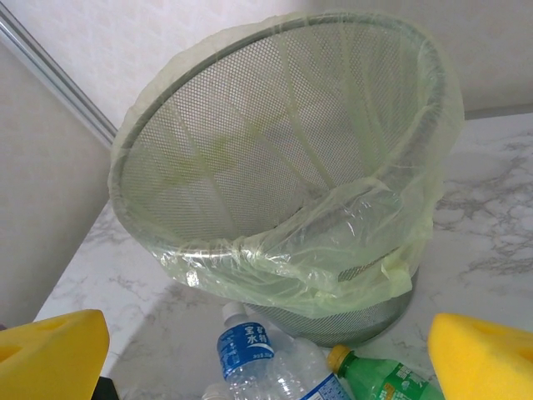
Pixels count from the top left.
<question>Could you estimate how far the yellow cap at pixel x=339, y=352 is from the fingertips of the gripper?</question>
<answer>29.2 cm</answer>
<question>Determine how far the end effector tips are from the green bottle at pixel x=380, y=379.</question>
<answer>27.5 cm</answer>
